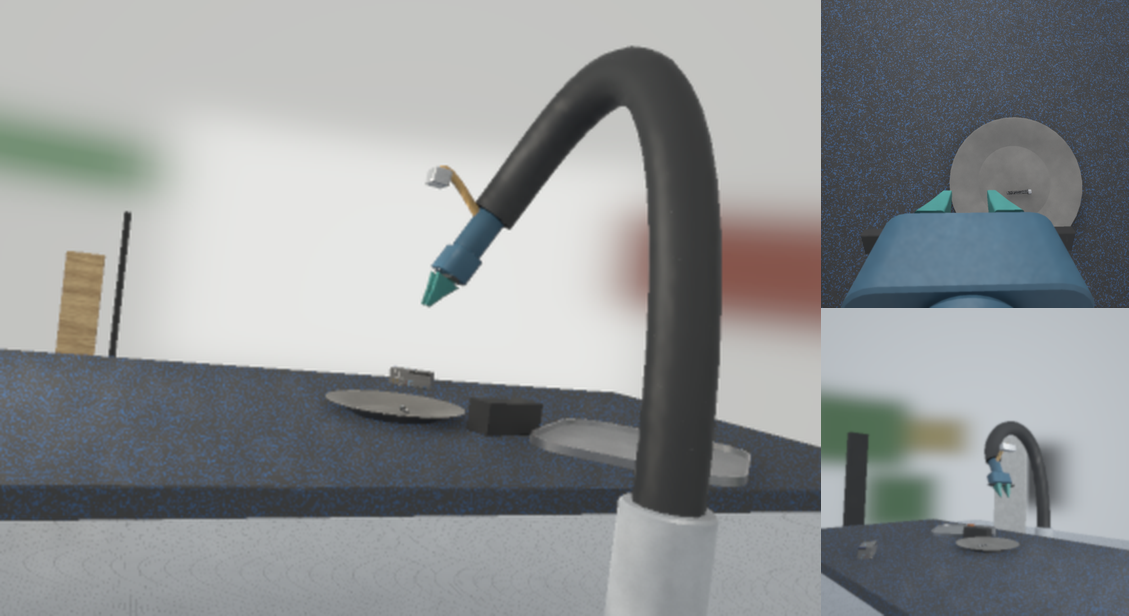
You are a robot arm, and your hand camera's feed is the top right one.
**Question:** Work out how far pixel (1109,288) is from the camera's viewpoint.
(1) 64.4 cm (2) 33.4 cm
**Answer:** 2

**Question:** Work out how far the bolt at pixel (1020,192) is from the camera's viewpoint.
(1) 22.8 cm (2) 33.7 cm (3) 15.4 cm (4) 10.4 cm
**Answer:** 2

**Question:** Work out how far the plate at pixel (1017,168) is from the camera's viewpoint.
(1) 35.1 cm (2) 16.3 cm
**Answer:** 1

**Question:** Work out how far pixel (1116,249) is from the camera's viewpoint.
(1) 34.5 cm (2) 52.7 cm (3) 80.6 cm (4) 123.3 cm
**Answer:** 1

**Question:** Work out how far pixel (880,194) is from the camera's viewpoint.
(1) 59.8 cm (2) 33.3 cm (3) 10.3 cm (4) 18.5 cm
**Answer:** 2

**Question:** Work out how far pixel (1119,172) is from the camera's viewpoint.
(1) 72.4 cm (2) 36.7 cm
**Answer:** 2

